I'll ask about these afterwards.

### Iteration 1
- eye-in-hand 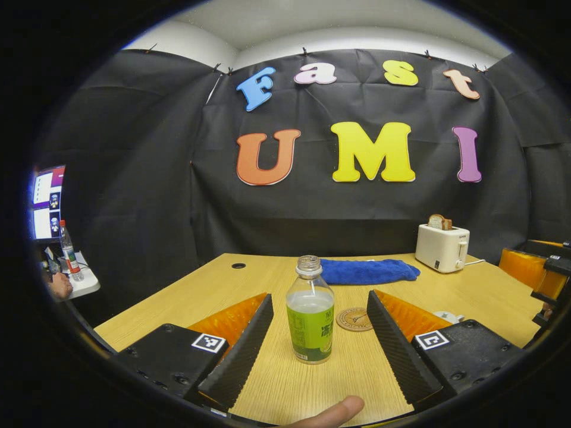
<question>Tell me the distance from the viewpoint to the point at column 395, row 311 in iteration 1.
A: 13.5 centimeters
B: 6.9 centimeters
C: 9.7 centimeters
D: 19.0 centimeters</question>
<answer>C</answer>
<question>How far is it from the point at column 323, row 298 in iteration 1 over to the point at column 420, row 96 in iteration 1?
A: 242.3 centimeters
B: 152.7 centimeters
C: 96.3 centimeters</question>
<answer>C</answer>

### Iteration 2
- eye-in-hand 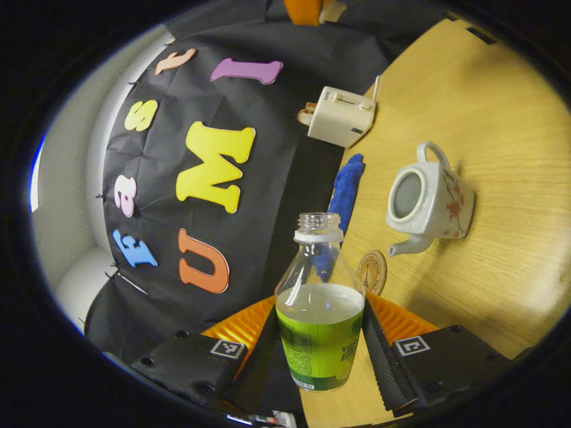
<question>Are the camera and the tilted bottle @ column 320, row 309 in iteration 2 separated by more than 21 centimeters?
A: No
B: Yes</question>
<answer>A</answer>
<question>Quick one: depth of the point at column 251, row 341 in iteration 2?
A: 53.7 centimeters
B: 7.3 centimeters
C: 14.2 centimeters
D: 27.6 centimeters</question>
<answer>B</answer>

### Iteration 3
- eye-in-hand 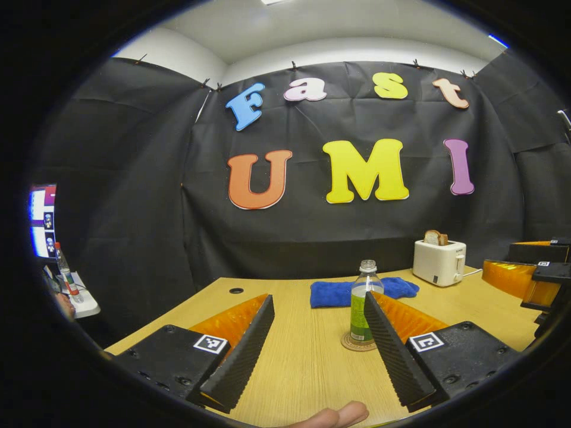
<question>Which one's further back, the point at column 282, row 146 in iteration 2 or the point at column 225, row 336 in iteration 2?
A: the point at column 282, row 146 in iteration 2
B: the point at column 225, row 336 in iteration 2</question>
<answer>A</answer>
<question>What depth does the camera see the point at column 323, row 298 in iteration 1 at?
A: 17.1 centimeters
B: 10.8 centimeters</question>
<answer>A</answer>
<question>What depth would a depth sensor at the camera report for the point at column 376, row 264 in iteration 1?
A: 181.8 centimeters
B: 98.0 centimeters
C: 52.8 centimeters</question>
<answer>C</answer>
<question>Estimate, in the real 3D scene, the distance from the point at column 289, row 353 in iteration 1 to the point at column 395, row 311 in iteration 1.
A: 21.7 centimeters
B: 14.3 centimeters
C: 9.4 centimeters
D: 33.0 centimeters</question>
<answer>A</answer>
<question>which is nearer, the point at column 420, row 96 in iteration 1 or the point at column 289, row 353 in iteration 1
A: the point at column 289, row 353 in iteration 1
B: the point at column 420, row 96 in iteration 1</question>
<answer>A</answer>
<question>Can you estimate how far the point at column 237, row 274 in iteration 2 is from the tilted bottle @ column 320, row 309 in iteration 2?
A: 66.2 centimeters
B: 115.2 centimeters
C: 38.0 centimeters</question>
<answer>A</answer>
